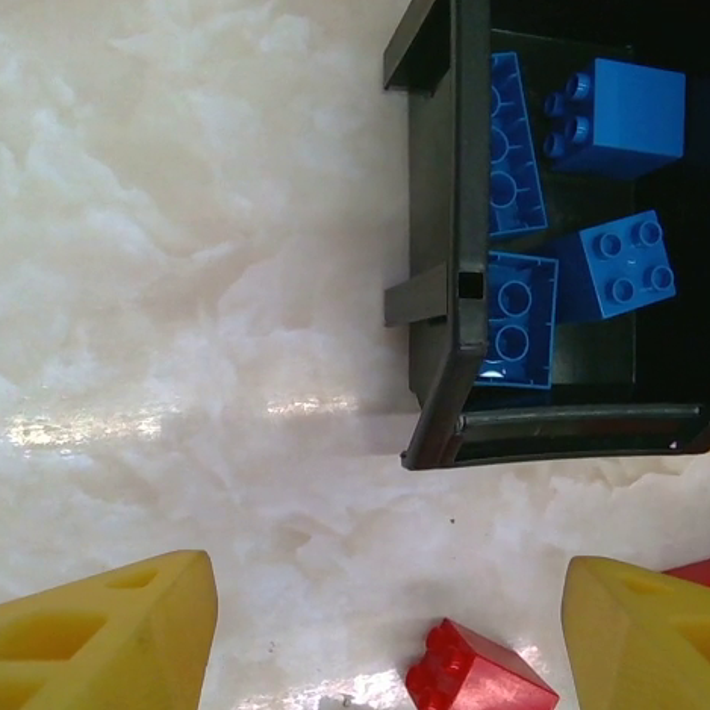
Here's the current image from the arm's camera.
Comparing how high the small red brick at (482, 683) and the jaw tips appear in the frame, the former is lower.
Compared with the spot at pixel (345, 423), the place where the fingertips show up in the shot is lower.
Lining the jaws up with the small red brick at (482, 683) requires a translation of 0.03 meters right and 0.12 meters down.
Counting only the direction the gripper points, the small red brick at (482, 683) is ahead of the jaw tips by 0.07 meters.
